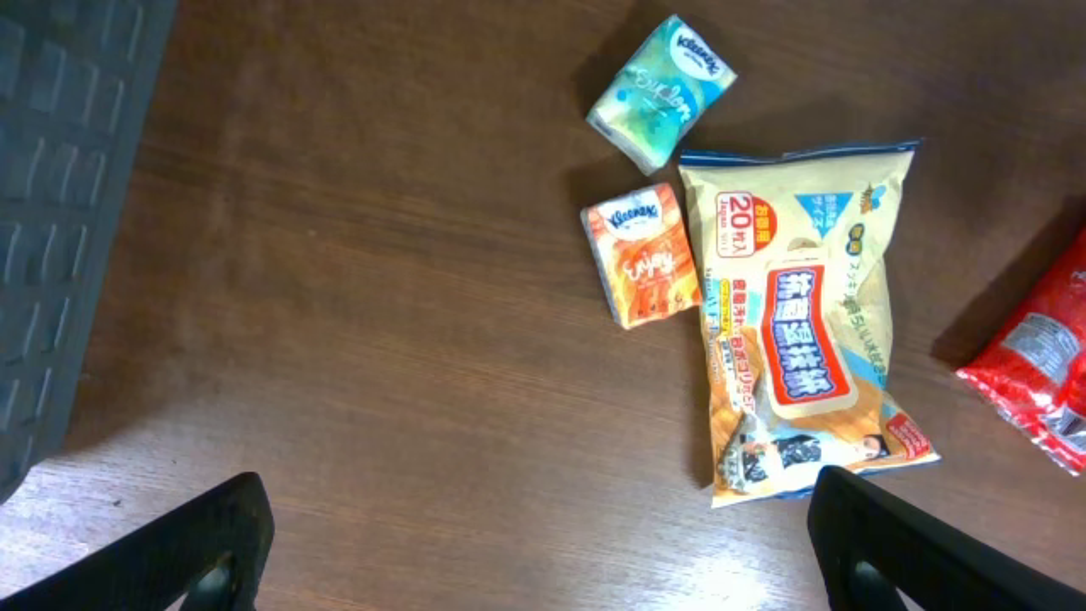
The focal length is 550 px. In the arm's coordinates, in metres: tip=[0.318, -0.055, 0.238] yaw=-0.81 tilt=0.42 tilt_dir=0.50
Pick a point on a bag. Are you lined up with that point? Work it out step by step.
Bag: at (1027, 372)
Spot straight below the gripper: (498, 338)
Offset right in the image ≈ 0.336 m
Offset up in the image ≈ -0.021 m
Image right, in the arm's axes = (cos(yaw), sin(yaw)) = (cos(-0.81), sin(-0.81)) = (0.689, -0.724)
Image up, in the arm's axes = (-sin(yaw), cos(yaw)) = (0.724, 0.689)
Move = offset right × image right + offset up × image up = 0.336 × (0.689, -0.724) + (-0.021) × (0.724, 0.689) = (0.216, -0.258) m
Target = tip + move = (0.318, -0.055) + (0.216, -0.258) = (0.534, -0.313) m
Distance to move = √(0.216² + (-0.258)²) = 0.336 m
Lined up (within 0.02 m)? 0.336 ≥ 0.02, so no
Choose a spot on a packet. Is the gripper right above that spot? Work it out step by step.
Packet: at (672, 78)
Spot straight below the gripper: (498, 338)
Offset right in the image ≈ 0.095 m
Offset up in the image ≈ 0.149 m
Image right, in the arm's axes = (cos(yaw), sin(yaw)) = (cos(-0.81), sin(-0.81)) = (0.689, -0.724)
Image up, in the arm's axes = (-sin(yaw), cos(yaw)) = (0.724, 0.689)
Move = offset right × image right + offset up × image up = 0.095 × (0.689, -0.724) + 0.149 × (0.724, 0.689) = (0.173, 0.034) m
Target = tip + move = (0.318, -0.055) + (0.173, 0.034) = (0.491, -0.021) m
Distance to move = √(0.173² + 0.034²) = 0.176 m
Lined up (within 0.02 m)? 0.176 ≥ 0.02, so no
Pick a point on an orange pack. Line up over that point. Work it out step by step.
Orange pack: at (635, 229)
Spot straight below the gripper: (498, 338)
Offset right in the image ≈ 0.076 m
Offset up in the image ≈ 0.065 m
Image right, in the arm's axes = (cos(yaw), sin(yaw)) = (cos(-0.81), sin(-0.81)) = (0.689, -0.724)
Image up, in the arm's axes = (-sin(yaw), cos(yaw)) = (0.724, 0.689)
Move = offset right × image right + offset up × image up = 0.076 × (0.689, -0.724) + 0.065 × (0.724, 0.689) = (0.099, -0.010) m
Target = tip + move = (0.318, -0.055) + (0.099, -0.010) = (0.417, -0.065) m
Distance to move = √(0.099² + (-0.010)²) = 0.100 m
Lined up to begin with (within 0.02 m)? 0.100 ≥ 0.02, so no
